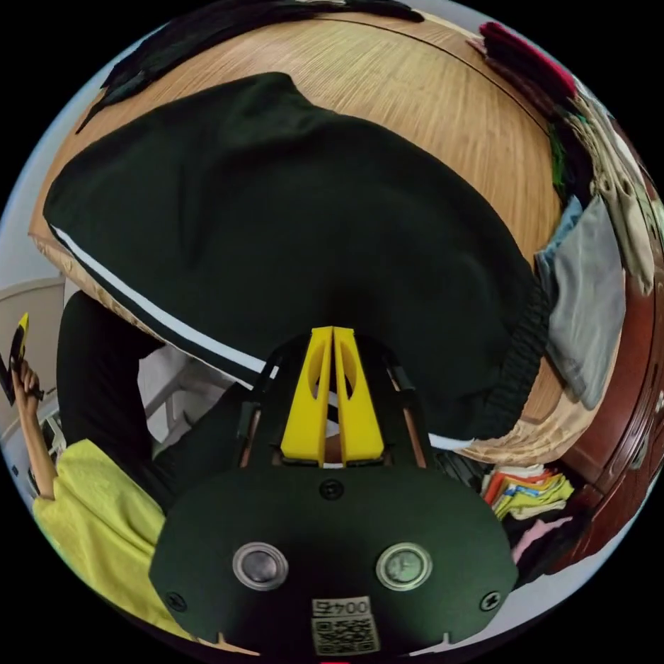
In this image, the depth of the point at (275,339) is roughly eighteen centimetres.
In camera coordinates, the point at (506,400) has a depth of sixteen centimetres.
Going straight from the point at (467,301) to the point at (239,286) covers twenty-two centimetres.
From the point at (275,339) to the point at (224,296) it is seven centimetres.
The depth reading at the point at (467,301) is seventeen centimetres.
